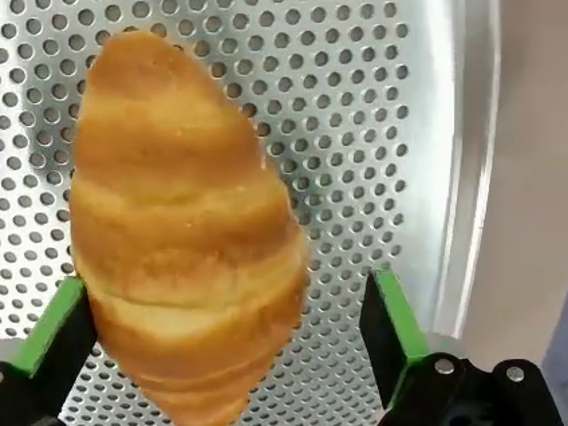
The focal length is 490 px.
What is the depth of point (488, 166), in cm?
15.9
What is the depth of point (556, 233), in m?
0.19
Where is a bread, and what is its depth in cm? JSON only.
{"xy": [189, 248], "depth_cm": 11.4}
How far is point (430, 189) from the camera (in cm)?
16.7
